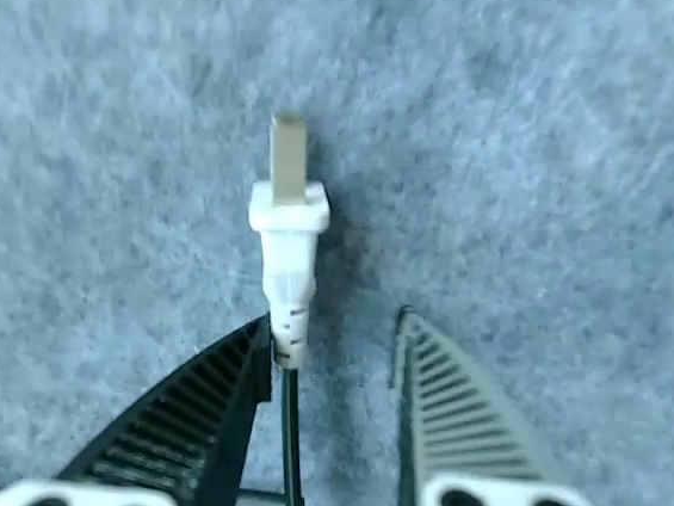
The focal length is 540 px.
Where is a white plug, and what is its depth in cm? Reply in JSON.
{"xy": [290, 214], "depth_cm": 10.5}
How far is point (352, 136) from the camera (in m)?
0.111
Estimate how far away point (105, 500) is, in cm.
7.4
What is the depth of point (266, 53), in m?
0.107
